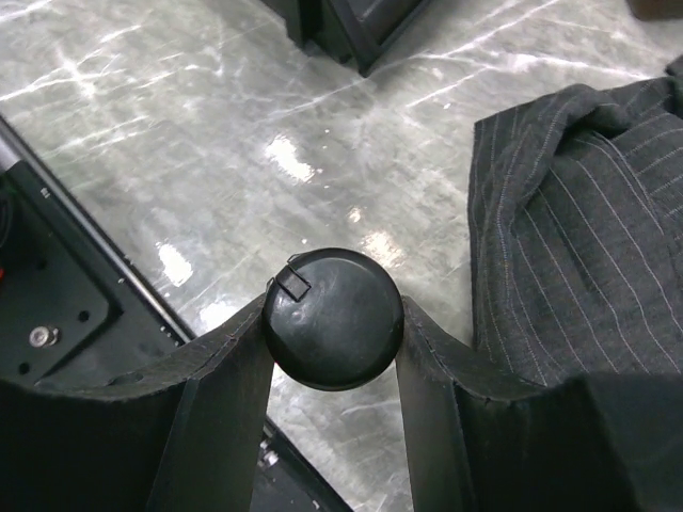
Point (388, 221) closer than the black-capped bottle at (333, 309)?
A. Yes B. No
B
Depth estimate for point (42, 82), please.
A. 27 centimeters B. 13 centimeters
A
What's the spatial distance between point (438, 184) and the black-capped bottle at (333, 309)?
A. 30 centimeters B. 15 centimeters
B
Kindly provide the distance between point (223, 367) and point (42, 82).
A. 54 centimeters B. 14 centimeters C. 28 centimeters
C
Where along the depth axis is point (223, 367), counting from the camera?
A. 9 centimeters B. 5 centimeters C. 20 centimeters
A
